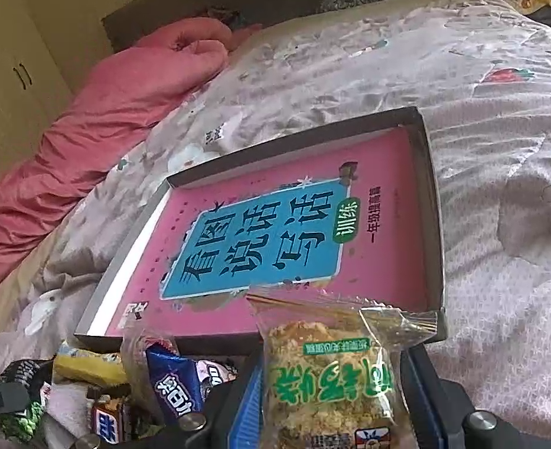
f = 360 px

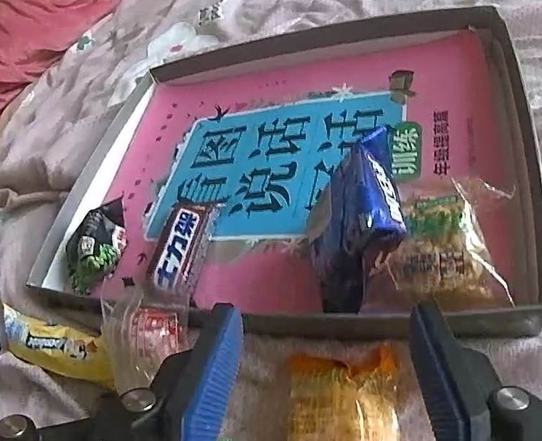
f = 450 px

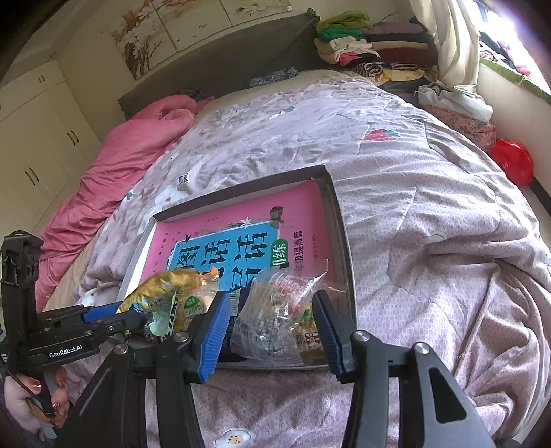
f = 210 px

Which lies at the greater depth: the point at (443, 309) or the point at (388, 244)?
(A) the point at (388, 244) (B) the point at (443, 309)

(A)

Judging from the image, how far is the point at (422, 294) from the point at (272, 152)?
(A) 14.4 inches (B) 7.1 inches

(A)

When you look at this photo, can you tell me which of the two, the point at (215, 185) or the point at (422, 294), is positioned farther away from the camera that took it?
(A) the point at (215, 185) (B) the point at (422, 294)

(A)

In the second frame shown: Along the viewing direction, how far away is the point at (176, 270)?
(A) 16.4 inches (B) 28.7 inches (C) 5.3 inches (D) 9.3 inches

(D)

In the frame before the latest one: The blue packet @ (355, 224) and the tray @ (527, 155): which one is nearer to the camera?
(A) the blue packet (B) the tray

(A)

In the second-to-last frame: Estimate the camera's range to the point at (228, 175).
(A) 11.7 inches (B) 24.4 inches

(A)

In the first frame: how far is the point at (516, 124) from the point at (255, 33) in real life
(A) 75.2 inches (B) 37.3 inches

(A)

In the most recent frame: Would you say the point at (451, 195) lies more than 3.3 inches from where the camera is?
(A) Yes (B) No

(A)

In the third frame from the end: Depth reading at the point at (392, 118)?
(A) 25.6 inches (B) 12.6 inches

(B)

